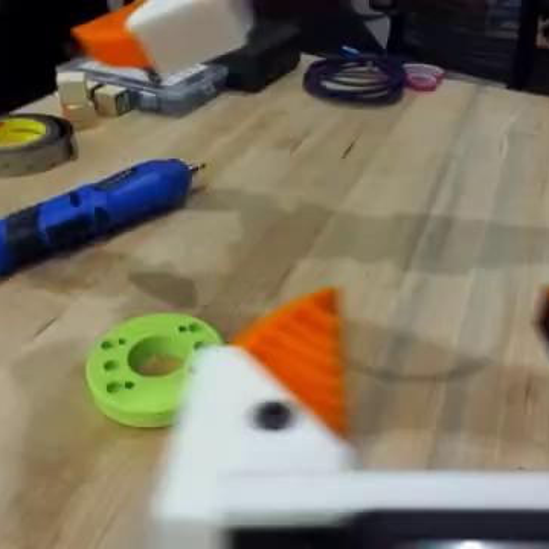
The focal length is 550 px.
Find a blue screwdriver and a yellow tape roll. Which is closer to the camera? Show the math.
Blue screwdriver: at (78, 215), depth ~ 46.4 cm
Yellow tape roll: at (14, 139), depth ~ 61.0 cm
Compare the depths: 46.4 < 61.0
Closer to the camera: blue screwdriver
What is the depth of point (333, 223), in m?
0.539
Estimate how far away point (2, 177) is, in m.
0.571
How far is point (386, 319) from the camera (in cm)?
43.1
